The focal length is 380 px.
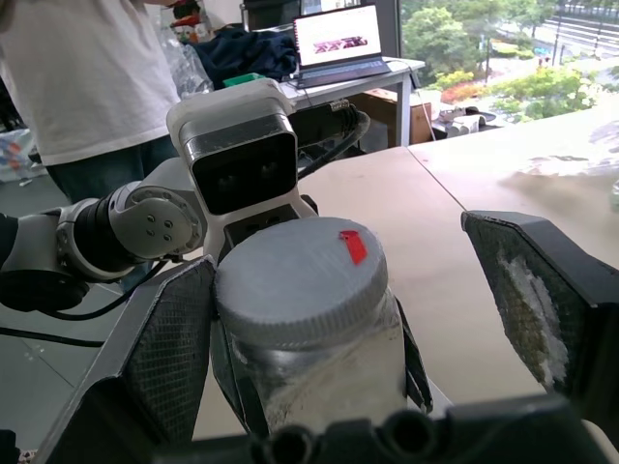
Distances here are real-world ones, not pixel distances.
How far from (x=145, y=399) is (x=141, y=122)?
1.077 metres

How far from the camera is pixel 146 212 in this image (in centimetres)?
25.1

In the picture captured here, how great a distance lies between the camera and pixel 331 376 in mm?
95

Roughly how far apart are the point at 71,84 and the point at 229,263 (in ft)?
3.481

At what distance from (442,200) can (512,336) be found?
1.390ft

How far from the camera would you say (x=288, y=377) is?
3.71 inches

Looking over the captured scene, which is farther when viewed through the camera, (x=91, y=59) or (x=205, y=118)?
(x=91, y=59)

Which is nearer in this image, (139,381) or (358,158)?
(139,381)

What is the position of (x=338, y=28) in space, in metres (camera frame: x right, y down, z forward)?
(0.112, -0.696, 1.292)

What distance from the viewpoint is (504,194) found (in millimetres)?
469

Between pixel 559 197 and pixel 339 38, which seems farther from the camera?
pixel 339 38

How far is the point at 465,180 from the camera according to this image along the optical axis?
0.514 meters

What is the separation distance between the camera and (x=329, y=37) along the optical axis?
1.309 meters

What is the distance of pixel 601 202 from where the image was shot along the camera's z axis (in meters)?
0.430

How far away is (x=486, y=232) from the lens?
0.089 meters

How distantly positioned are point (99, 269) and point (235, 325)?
0.789 feet

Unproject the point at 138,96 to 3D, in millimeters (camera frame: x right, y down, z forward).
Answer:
(-440, -357, 992)

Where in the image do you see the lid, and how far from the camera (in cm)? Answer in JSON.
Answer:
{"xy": [299, 281], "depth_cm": 9.6}
